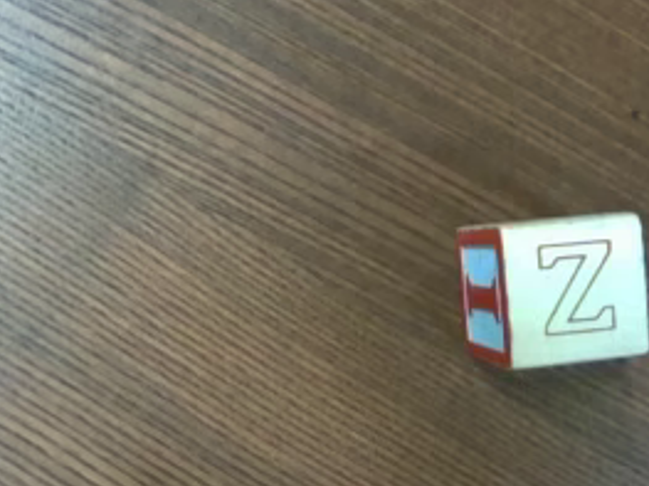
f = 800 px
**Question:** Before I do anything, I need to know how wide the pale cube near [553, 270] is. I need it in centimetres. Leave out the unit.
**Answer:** 3.7

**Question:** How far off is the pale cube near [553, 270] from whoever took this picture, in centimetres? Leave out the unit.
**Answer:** 16.3

